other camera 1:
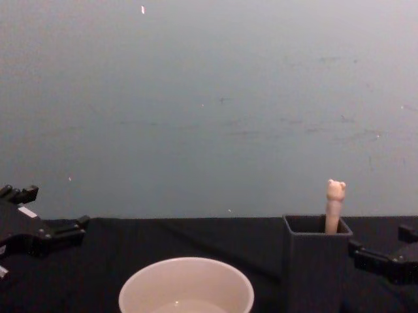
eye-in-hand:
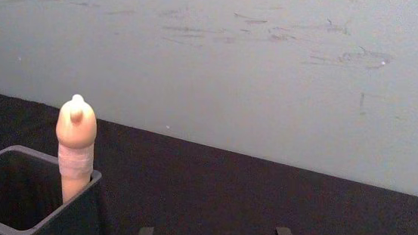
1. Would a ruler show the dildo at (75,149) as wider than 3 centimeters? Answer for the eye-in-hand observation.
Nope.
